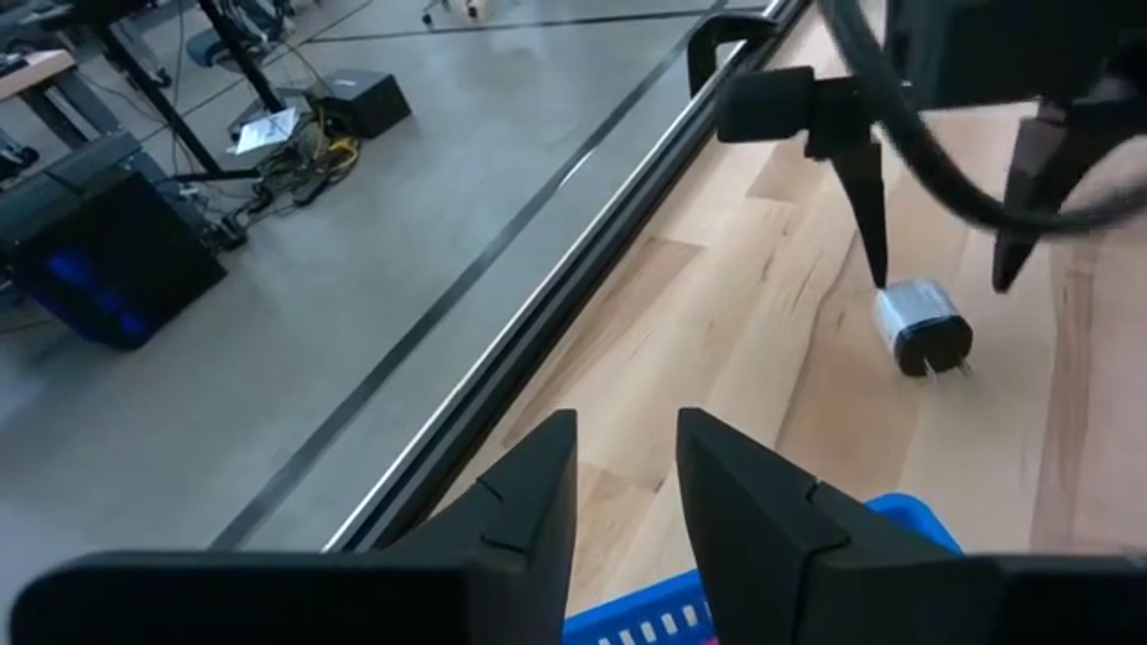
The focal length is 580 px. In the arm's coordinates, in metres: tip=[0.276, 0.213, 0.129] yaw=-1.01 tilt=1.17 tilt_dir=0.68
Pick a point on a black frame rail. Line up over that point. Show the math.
Black frame rail: at (536, 307)
Going straight down, the gripper lands: below the picture
Error right in the picture ≈ -0.072 m
Error up in the picture ≈ 0.183 m
Picture right, in the arm's axes = (cos(yaw), sin(yaw)) = (cos(-1.01), sin(-1.01)) = (0.532, -0.847)
Picture up, in the arm's axes = (-sin(yaw), cos(yaw)) = (0.847, 0.532)
Move = error right × picture right + error up × picture up = -0.072 × (0.532, -0.847) + 0.183 × (0.847, 0.532) = (0.117, 0.158) m
New position = tip + move = (0.276, 0.213) + (0.117, 0.158) = (0.393, 0.371) m
Distance to move = √(0.117² + 0.158²) = 0.197 m
Lined up to begin with (within 0.02 m)? 0.197 ≥ 0.02, so no
